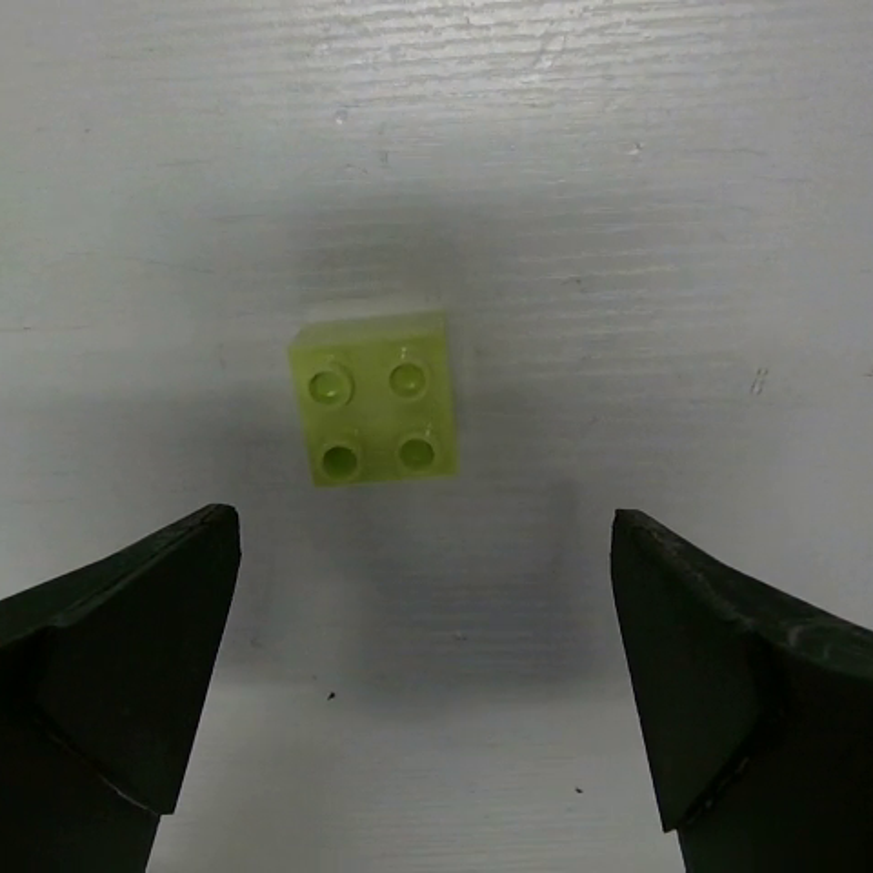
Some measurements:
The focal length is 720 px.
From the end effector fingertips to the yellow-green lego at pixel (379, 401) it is 0.027 m.
